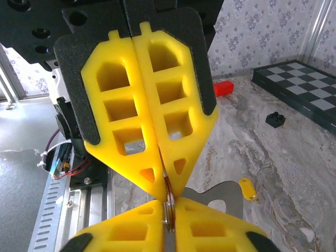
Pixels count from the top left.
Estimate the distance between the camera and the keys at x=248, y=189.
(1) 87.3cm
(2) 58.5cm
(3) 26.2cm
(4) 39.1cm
(4)
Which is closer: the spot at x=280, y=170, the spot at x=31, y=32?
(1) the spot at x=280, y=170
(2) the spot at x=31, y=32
(2)
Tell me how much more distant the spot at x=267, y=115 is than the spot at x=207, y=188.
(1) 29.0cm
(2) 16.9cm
(2)
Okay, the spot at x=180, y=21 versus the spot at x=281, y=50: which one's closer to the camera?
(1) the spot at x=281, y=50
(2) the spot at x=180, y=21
(2)
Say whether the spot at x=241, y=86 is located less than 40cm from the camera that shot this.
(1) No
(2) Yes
(1)
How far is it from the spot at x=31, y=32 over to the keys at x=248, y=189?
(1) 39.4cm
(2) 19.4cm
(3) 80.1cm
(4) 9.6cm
(1)
